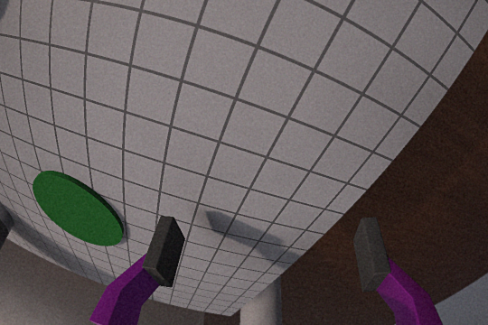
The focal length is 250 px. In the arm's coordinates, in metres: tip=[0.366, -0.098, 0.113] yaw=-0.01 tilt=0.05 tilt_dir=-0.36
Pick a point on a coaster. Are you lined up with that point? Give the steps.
Coaster: pixel (78, 208)
Spot straight below the gripper: (266, 204)
Gap right in the image ~ -0.144 m
Gap up in the image ~ -0.002 m
Image right, in the arm's axes = (cos(yaw), sin(yaw)) = (cos(-0.01), sin(-0.01)) = (1.000, -0.010)
Image up, in the arm's axes = (-sin(yaw), cos(yaw)) = (0.010, 1.000)
Move = gap right * image right + gap up * image up = -0.144 * (1.000, -0.010) + (-0.002) * (0.010, 1.000) = (-0.144, -0.001) m
Target = tip + move = (0.366, -0.098) + (-0.144, -0.001) = (0.222, -0.099) m
Distance to move = sqrt((-0.144)**2 + (-0.001)**2) = 0.144 m
Lined up (within 0.02 m)? 0.144 >= 0.02, so no
